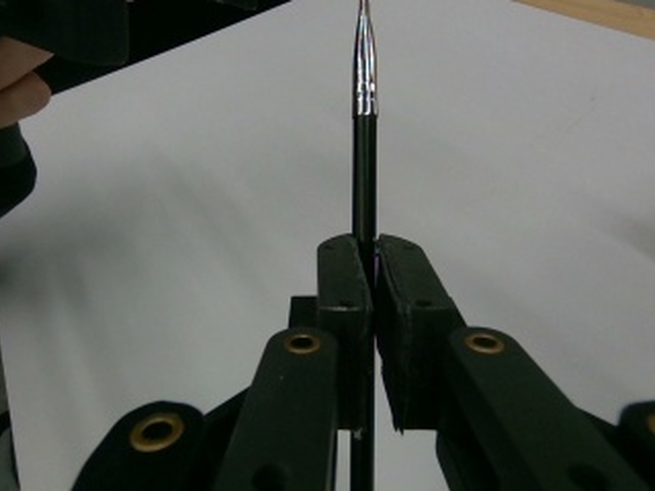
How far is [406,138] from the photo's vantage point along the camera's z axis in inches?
12.32

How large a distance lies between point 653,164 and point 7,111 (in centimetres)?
34.2

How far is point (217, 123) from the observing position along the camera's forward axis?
1.191 feet

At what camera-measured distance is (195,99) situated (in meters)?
0.396

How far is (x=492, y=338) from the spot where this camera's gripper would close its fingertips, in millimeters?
46

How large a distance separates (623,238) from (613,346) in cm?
6.7

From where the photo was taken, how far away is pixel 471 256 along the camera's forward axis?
0.776 ft

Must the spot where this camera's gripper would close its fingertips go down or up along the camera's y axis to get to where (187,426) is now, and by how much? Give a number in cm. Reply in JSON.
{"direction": "down", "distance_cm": 1.7}

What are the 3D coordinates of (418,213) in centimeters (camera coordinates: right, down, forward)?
(5.4, -1.9, 26.3)

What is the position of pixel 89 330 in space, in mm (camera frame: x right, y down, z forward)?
(-130, 46, 241)

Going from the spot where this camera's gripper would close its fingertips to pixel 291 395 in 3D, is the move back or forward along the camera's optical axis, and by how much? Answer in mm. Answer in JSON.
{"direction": "back", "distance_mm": 54}

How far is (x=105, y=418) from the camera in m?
0.206

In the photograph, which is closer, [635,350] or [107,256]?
[635,350]

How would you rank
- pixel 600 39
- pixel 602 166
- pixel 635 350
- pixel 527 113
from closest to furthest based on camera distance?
pixel 635 350 < pixel 602 166 < pixel 527 113 < pixel 600 39

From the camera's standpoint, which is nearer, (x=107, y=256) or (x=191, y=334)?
(x=191, y=334)

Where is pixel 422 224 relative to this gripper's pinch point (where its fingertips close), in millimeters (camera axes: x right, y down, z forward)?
(46, -19, 145)

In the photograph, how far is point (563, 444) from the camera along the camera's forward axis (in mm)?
50

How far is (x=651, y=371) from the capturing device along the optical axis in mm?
184

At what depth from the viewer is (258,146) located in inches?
13.11

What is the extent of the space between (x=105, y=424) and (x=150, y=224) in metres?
0.132

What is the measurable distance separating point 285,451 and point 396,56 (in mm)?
399

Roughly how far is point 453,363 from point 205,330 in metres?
0.185

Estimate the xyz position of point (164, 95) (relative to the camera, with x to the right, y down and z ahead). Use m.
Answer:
(-0.150, -0.139, 0.408)

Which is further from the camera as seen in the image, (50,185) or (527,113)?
(50,185)

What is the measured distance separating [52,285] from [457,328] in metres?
0.272

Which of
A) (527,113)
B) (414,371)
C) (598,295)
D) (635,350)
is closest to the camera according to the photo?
(414,371)

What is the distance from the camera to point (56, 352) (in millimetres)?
235
